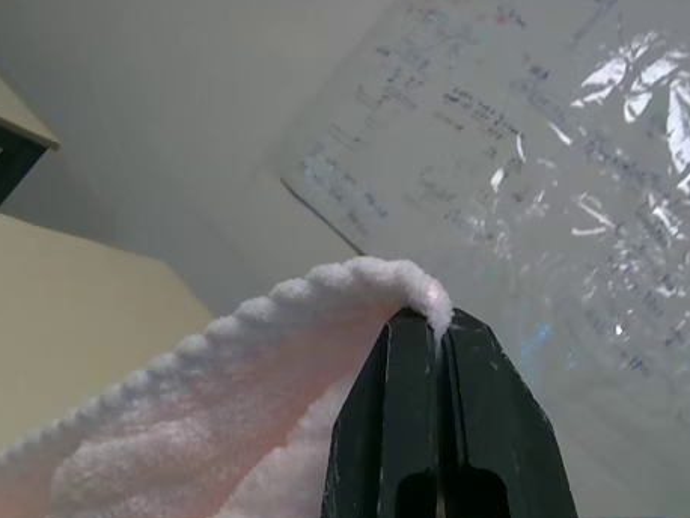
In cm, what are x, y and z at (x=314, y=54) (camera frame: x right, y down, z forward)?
(-8.4, -54.9, 161.7)

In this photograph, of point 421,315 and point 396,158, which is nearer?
point 421,315

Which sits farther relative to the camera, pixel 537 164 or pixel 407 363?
pixel 537 164

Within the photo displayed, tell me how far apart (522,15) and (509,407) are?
1.541 meters

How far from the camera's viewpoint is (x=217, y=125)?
65.96 inches

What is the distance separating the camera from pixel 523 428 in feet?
0.282

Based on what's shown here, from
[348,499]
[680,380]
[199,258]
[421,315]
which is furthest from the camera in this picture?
[199,258]

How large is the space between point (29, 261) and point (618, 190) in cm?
113.7

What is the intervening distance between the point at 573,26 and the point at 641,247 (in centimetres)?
55.7

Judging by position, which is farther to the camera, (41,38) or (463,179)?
(41,38)

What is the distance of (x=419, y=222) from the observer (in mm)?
1414

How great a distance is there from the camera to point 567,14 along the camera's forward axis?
4.612 feet

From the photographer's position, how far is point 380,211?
145.2 centimetres

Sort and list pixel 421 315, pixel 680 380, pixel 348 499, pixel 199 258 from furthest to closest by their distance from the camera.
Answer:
pixel 199 258
pixel 680 380
pixel 421 315
pixel 348 499

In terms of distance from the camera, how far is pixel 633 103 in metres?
1.313

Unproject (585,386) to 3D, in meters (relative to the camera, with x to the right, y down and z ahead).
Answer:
(0.501, 0.267, 1.214)

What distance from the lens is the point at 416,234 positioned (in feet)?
4.619

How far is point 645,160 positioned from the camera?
127.7cm

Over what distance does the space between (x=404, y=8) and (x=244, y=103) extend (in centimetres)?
49.7

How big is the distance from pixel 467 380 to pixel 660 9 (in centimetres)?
154.3

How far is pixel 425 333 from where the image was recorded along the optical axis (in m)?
0.109

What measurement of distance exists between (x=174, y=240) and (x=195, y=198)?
129mm

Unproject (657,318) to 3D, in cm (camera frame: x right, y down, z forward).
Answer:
(64.7, 12.4, 120.0)
